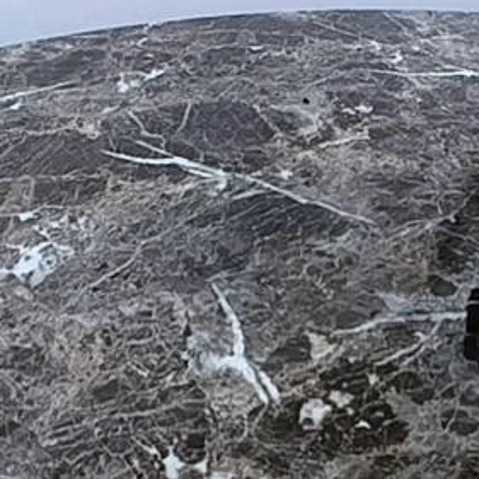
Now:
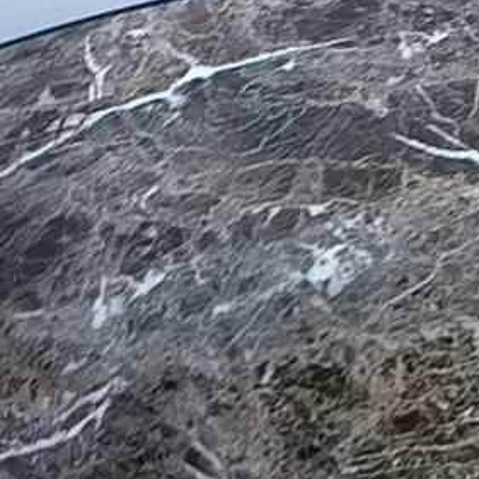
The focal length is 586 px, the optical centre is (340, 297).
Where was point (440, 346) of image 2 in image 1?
[139, 320]
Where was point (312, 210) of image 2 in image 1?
[22, 217]
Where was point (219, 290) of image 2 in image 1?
out of view
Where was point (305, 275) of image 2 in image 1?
[11, 270]
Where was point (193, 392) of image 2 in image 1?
out of view
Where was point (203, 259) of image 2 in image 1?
out of view
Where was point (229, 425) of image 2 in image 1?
out of view
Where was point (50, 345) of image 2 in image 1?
out of view
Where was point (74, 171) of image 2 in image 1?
out of view
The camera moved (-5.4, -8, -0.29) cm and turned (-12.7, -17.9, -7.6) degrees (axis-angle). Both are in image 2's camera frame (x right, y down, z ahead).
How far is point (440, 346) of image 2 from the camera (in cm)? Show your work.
In image 1: (139, 320)
Lens distortion: too large to triangulate
Depth ~ 27.7 cm
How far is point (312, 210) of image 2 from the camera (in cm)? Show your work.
In image 1: (22, 217)
Lens distortion: too large to triangulate
Depth ~ 30.6 cm
